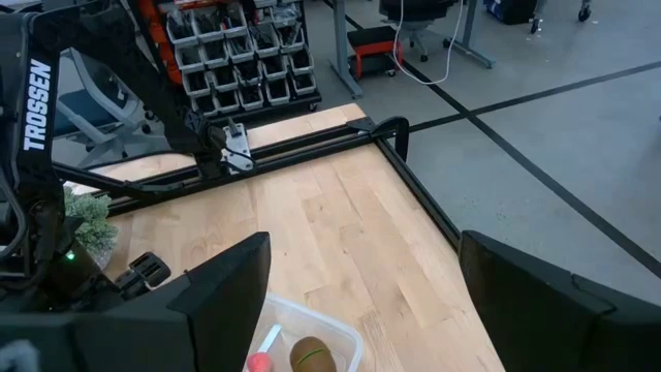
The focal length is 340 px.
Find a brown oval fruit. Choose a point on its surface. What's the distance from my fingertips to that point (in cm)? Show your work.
Where the fingertips would meet: at (364, 244), depth: about 10.9 cm
Brown oval fruit: at (311, 349), depth: about 41.2 cm
Forward = object depth - fingertip depth = 41.2 - 10.9 = 30.3 cm
Right of the fingertips: about -3.6 cm
Down from the fingertips: about 18.2 cm
Straight-line distance = sqrt(forward^2 + right^2 + down^2) = sqrt(30.3^2 + (-3.6)^2 + 18.2^2) = 35.5 cm
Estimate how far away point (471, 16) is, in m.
2.88
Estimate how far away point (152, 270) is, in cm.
45.8
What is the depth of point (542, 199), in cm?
168.2
